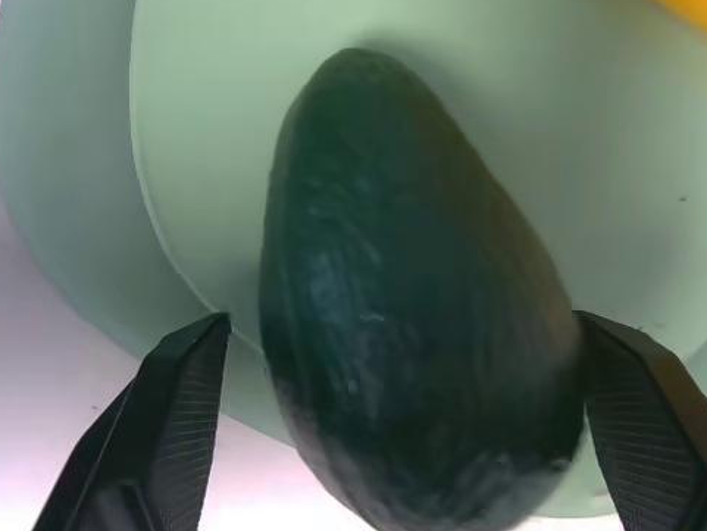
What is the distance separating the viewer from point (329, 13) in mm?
129

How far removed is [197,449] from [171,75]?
3.17 inches

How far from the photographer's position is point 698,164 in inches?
5.45

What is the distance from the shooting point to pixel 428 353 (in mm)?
91

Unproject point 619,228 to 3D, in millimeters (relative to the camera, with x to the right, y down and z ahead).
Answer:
(64, -9, 140)

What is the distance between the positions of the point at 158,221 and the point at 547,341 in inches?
3.60

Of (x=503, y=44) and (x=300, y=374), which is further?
(x=503, y=44)

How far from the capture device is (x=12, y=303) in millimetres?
138

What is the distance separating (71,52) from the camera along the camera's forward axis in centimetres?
12.9

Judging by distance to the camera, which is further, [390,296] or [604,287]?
[604,287]

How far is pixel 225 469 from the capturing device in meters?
0.148

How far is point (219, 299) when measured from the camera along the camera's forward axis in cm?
14.2

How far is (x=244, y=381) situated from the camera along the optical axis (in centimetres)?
14.5

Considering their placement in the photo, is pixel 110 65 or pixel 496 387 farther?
pixel 110 65

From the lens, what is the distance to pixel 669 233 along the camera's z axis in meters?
0.141

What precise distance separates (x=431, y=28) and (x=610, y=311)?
0.080m

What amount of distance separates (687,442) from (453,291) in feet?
0.131

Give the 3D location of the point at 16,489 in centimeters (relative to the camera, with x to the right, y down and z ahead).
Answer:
(-8.7, 5.8, 14.4)

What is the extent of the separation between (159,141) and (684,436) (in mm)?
117

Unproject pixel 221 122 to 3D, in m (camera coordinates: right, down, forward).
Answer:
(-0.030, -0.032, 0.132)
